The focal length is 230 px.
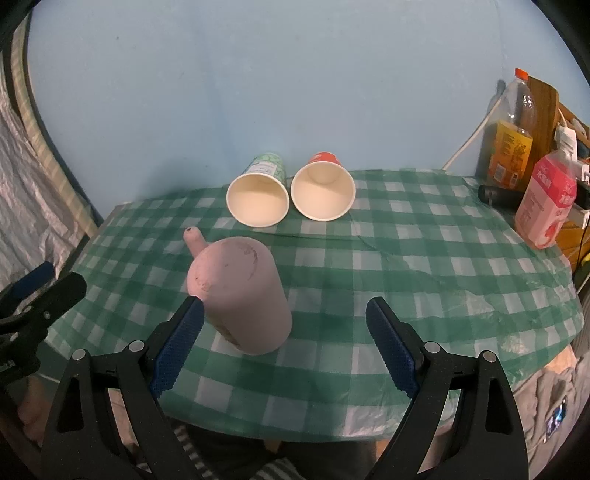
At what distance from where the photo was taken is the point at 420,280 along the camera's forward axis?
0.749 feet

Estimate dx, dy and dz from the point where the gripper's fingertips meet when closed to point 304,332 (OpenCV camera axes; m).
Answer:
(0.017, 0.054, 0.082)

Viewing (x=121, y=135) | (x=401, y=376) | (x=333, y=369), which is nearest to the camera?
(x=401, y=376)

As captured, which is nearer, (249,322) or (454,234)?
(249,322)

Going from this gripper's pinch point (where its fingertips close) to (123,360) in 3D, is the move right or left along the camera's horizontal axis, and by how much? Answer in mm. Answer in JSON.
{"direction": "left", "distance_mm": 59}

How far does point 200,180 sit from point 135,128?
0.623 feet

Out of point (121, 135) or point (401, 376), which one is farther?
point (121, 135)

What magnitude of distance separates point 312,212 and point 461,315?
0.24 metres

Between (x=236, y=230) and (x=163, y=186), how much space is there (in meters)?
0.26

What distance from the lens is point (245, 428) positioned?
147 mm

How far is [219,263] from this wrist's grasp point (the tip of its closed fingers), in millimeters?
63

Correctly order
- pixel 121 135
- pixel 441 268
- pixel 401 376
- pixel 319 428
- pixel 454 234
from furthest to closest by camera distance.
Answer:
pixel 121 135, pixel 454 234, pixel 441 268, pixel 319 428, pixel 401 376

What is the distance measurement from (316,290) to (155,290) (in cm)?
21.5

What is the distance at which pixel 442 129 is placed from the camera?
1.032 ft

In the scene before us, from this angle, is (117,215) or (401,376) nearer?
(401,376)

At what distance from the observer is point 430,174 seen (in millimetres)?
371

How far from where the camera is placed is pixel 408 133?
0.34 m

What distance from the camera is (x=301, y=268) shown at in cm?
26.9

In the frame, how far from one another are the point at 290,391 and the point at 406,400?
10.6cm

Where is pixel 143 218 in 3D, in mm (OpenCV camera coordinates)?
(-302, -46, 412)

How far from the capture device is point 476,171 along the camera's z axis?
0.35 meters

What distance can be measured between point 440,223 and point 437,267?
0.09 metres

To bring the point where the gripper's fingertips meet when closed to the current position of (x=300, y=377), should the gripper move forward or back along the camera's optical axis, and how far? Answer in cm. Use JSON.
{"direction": "forward", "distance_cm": 5.0}

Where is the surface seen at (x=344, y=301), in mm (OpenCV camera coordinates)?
(62, 64, 230)

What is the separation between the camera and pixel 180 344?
3.21 inches

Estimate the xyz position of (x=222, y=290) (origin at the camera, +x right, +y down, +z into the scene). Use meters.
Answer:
(-0.042, 0.032, 0.144)

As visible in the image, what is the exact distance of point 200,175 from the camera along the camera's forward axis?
435 mm
